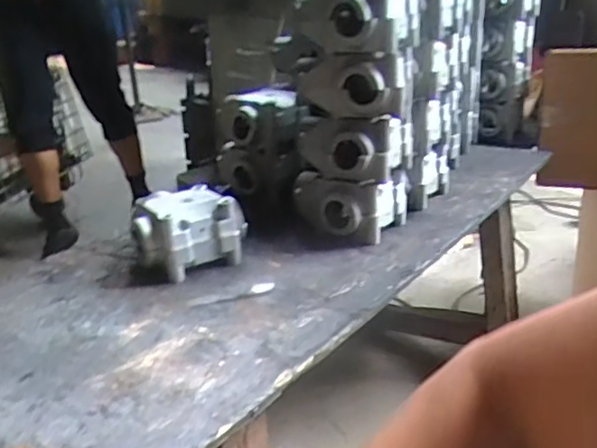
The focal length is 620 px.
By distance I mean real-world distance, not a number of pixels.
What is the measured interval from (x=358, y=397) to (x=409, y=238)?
0.498 meters

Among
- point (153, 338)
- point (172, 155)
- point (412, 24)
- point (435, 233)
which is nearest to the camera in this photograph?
point (153, 338)

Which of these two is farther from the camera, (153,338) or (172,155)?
(172,155)

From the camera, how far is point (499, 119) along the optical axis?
4.459ft

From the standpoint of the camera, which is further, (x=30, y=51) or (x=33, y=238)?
(x=33, y=238)

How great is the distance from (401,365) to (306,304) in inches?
29.45

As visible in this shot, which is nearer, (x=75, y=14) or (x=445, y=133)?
(x=445, y=133)

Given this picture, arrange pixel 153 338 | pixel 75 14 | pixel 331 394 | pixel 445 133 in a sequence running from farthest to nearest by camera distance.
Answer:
pixel 75 14
pixel 331 394
pixel 445 133
pixel 153 338

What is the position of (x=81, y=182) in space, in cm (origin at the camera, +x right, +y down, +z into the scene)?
(-78.1, -14.8, 223.3)

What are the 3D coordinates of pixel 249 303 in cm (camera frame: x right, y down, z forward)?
(-5.6, 9.2, 71.1)

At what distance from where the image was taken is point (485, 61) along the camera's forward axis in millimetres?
1392

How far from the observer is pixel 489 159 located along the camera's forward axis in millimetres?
1242

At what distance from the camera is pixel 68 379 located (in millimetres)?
580

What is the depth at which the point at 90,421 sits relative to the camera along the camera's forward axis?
0.524 metres

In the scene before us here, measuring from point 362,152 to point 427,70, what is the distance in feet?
0.674

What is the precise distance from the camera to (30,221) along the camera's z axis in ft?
6.711

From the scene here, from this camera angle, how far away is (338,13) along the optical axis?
0.762 metres

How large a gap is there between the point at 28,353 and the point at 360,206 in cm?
44.4

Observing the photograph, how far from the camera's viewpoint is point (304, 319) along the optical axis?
0.673m

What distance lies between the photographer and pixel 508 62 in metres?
1.420

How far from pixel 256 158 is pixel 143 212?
0.289 m

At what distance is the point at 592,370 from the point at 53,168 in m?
1.685

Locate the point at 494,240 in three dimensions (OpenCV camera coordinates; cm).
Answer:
(40.7, 3.5, 128.2)
